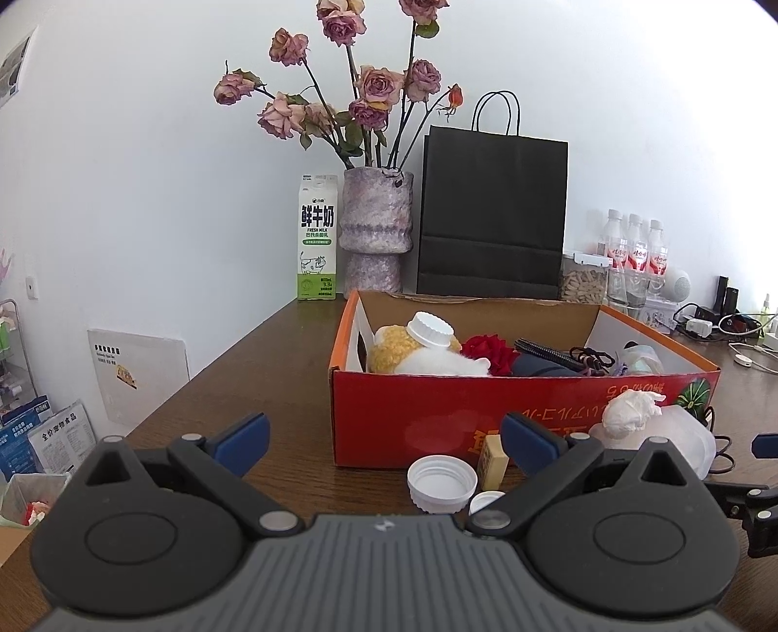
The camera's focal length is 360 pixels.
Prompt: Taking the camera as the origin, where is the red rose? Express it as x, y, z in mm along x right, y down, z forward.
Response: 95, 20, 320

